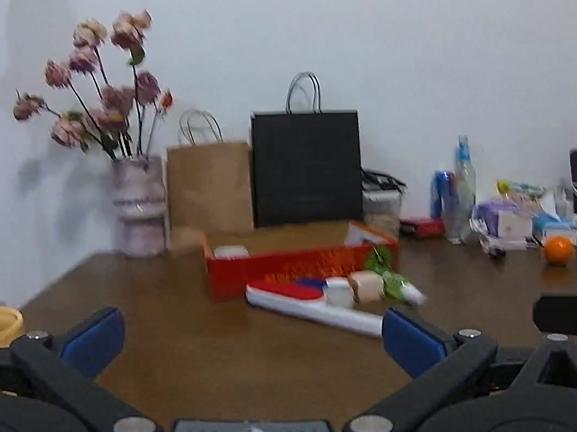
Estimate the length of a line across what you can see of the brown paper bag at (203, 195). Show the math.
Actual span ≈ 20.9 cm
Edges: (168, 197), (251, 193)
Span in pixels = √((251 - 168)² + (197 - 193)²) = 83 px
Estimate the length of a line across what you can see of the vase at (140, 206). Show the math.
Actual span ≈ 12.3 cm
Edges: (114, 208), (166, 206)
Span in pixels = √((166 - 114)² + (208 - 206)²) = 52 px
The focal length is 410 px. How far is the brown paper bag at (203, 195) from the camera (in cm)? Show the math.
Distance = focal length · actual span / span in pixels = 410 · 20.9 / 83 = 103.2 cm
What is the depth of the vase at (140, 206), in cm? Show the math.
Distance = focal length · actual span / span in pixels = 410 · 12.3 / 52 = 97.0 cm
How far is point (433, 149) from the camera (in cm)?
104.2
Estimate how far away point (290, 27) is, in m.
0.984
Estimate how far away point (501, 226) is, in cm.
78.3
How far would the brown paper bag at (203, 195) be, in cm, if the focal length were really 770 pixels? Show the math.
Distance = focal length · actual span / span in pixels = 770 · 20.9 / 83 = 193.9 cm
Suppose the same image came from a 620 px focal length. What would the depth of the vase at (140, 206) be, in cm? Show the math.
Distance = focal length · actual span / span in pixels = 620 · 12.3 / 52 = 146.7 cm
